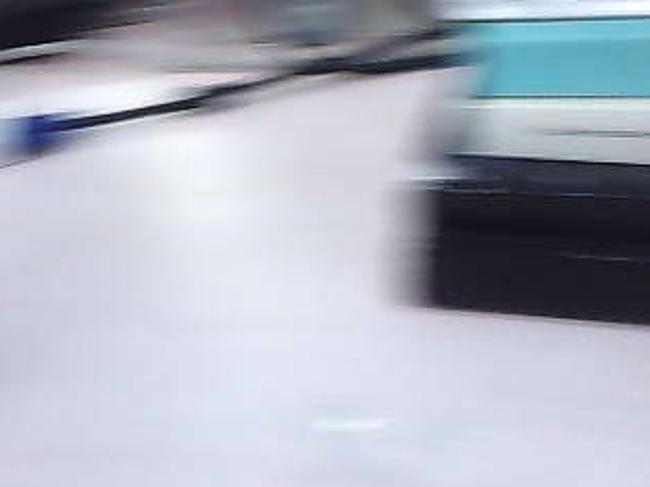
Q: Is the point at [632, 96] more distant from the camera than 10 centimeters?
A: Yes
Q: Any idea how far the point at [632, 96] is from the point at [388, 463] in centimetres?
A: 15.4 centimeters
Q: Range to the point at [626, 346] in centimetres?
A: 32.9 centimeters
Q: So how far away from us is the point at [165, 398] in this picture in centimetres?
A: 34.2 centimeters
Q: What's the depth of the point at [226, 350] in this frame in centimetres?
A: 35.9 centimeters
Q: whats closer to the camera the point at [388, 463] or the point at [359, 271]
A: The point at [388, 463]
Q: Let me know the depth of the point at [403, 350]. (in centimetres)
A: 34.4 centimeters
Q: I'd like to know the distance between the point at [226, 350] and the point at [359, 271]. (in centimetres)
A: 6.6 centimeters
